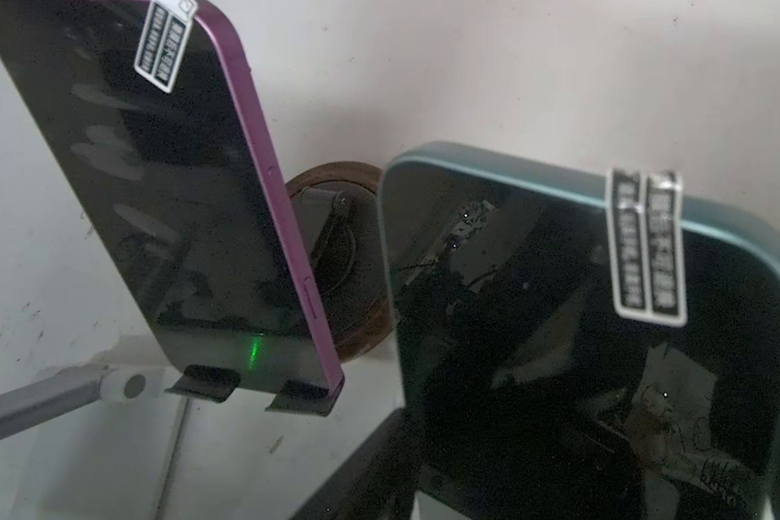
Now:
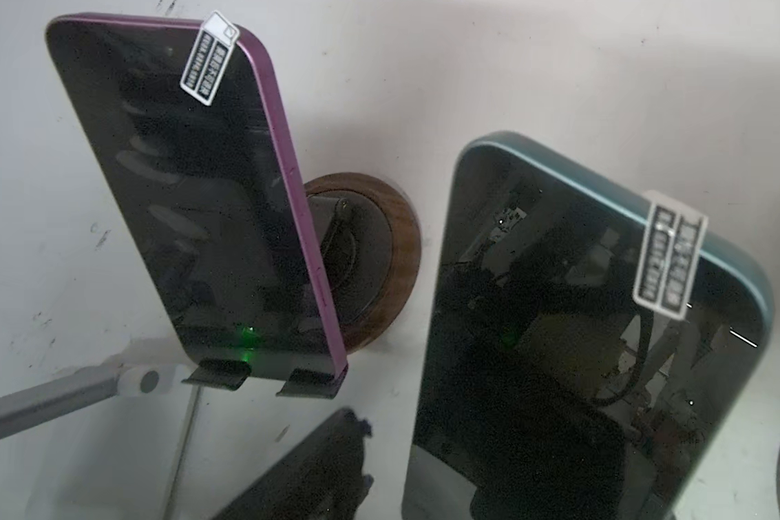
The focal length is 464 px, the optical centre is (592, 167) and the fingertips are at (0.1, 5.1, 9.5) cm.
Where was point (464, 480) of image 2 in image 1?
[459, 516]
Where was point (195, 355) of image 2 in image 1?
[179, 361]
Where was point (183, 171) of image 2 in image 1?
[147, 167]
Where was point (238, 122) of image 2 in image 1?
[204, 113]
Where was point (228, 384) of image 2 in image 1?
[215, 395]
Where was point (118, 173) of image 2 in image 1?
[76, 167]
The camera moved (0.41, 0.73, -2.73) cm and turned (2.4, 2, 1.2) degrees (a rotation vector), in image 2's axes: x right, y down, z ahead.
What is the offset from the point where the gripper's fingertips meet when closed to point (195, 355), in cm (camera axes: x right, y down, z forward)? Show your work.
In image 1: (179, 361)
Lens distortion: small
Without the rotation = (179, 361) rotated by (-2.4, -2, -1.2) degrees = (145, 400)
Shift in x = 145 - 195 = -50 px
Pixels from centre = 145 - 592 = -447 px
Depth = (focal length × move right - pixels from centre × move ahead) / shift = (464 × 0.41 - (-447) × (-2.73)) / (-50) = (190.24 - 1220.31) / (-50) = -1030.07 / (-50) = 20.6 cm
Right of the camera ≈ -17.7 cm
Down from the camera ≈ 7.8 cm
Offset = (right, down, depth) - fingertips = (-17.7, 7.8, 20.6) - (0.1, 5.1, 9.5) = (-17.8, 2.7, 11.1) cm
Would the fingertips close on that exact spot? no
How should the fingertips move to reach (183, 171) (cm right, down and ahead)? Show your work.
In image 1: (147, 167)
Lens distortion: small
Without the rotation = (147, 167) rotated by (-2.4, -2, -1.2) degrees = (114, 197)
Shift in x = 114 - 183 = -69 px
Pixels from centre = 114 - 592 = -478 px
Depth = (focal length × move right - pixels from centre × move ahead) / shift = (464 × 0.41 - (-478) × (-2.73)) / (-69) = (190.24 - 1304.94) / (-69) = -1114.7 / (-69) = 16.2 cm
Right of the camera = (x - centre x) × depth / focal length = (183 - 592) × 16.2 / 464 = -14.3 cm
Down from the camera = (y - centre y) × depth / focal length = (171 - 167) × 16.2 / 464 = 0.1 cm
Offset = (right, down, depth) - fingertips = (-14.3, 0.1, 16.2) - (0.1, 5.1, 9.5) = (-14.4, -5.0, 6.7) cm
Would the fingertips close on that exact spot? no
